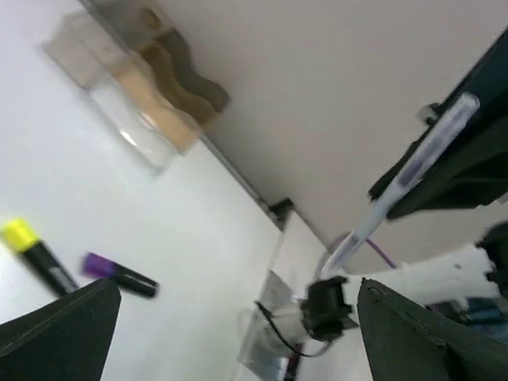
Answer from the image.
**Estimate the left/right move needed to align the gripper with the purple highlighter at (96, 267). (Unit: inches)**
7.1 in left, roughly.

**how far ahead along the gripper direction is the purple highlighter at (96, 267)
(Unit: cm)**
Estimated 21.6 cm.

